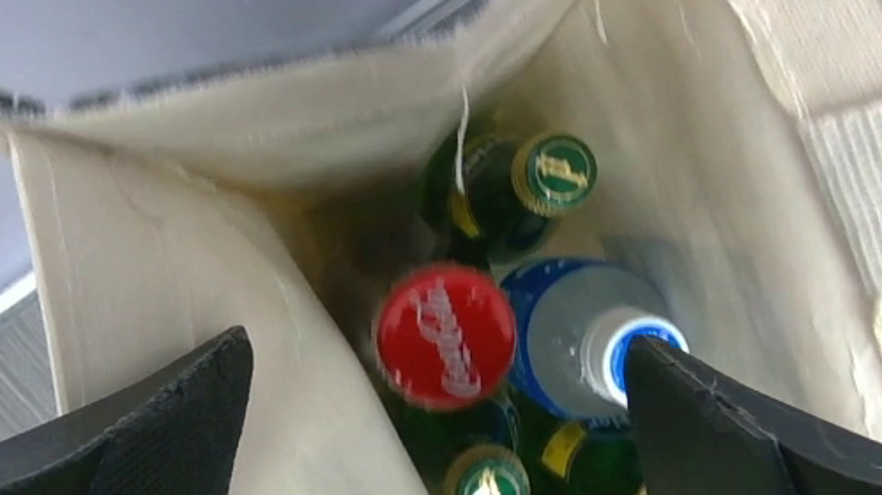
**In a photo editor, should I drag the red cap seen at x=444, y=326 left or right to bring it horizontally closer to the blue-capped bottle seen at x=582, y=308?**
right

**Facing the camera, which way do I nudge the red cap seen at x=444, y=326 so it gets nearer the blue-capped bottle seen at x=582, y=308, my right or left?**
left

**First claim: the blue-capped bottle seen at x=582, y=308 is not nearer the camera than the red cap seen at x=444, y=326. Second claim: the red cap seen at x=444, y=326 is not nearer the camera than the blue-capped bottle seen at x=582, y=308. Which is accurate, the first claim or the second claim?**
the first claim

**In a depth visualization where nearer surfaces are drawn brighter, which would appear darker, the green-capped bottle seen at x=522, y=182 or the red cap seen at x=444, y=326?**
the green-capped bottle

